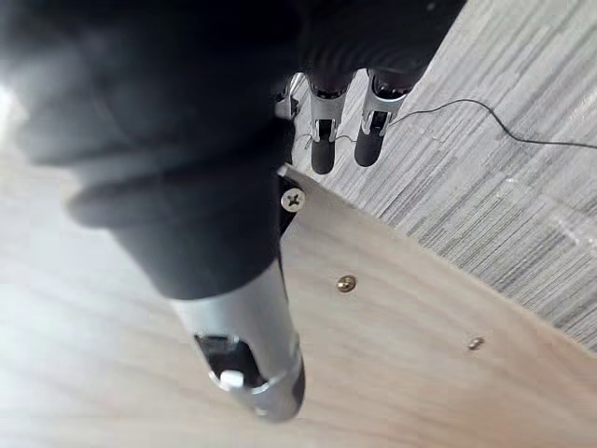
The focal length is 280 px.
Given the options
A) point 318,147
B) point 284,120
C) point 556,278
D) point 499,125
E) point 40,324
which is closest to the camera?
point 284,120

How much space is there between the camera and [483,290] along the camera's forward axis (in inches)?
4.72

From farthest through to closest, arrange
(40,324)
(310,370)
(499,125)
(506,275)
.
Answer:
(499,125), (506,275), (310,370), (40,324)

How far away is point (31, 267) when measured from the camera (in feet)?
0.26

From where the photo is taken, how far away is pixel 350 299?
0.11 meters

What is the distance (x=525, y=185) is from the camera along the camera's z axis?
78.5cm

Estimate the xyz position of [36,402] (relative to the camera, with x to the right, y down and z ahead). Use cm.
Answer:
(-8.8, 5.9, 9.7)

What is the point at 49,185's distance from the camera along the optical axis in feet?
0.24

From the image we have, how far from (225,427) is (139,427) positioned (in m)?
0.03

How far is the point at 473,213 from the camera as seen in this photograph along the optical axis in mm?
895

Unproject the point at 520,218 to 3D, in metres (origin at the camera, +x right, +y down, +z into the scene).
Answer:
(0.628, -0.042, 0.767)

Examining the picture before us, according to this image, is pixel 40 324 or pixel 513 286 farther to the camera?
pixel 513 286

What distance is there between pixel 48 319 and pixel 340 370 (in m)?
0.11

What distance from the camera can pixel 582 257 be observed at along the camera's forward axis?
627 mm

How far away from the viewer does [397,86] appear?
0.381 feet

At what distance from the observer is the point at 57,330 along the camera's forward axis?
90mm

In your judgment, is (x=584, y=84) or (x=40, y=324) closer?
(x=40, y=324)

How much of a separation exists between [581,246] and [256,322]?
34.69 inches

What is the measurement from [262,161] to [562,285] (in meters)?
0.88

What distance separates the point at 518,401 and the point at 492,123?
3.520ft

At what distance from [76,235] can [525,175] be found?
1.03 metres

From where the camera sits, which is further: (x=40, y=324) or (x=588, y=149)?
(x=588, y=149)

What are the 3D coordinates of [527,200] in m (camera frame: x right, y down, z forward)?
(0.646, -0.093, 0.766)
